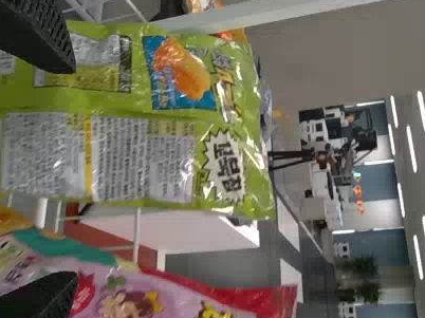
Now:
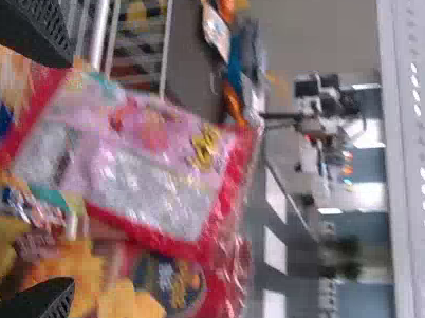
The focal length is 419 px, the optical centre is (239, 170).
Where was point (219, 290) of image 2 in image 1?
out of view
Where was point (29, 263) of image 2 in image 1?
out of view
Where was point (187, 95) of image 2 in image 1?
hidden
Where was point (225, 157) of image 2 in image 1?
out of view
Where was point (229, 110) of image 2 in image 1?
hidden
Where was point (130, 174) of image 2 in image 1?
out of view
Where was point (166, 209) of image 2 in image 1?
out of view
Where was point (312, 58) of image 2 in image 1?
[318, 89]
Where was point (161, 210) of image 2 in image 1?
out of view
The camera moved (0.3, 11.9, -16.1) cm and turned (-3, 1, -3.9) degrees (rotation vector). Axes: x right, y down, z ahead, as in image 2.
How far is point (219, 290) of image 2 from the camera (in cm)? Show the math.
Same point in image 1: out of view, so can't triangulate
Estimated depth ≈ 39.5 cm
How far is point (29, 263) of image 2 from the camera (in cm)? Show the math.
Same point in image 1: out of view, so can't triangulate
Estimated depth ≈ 35.2 cm
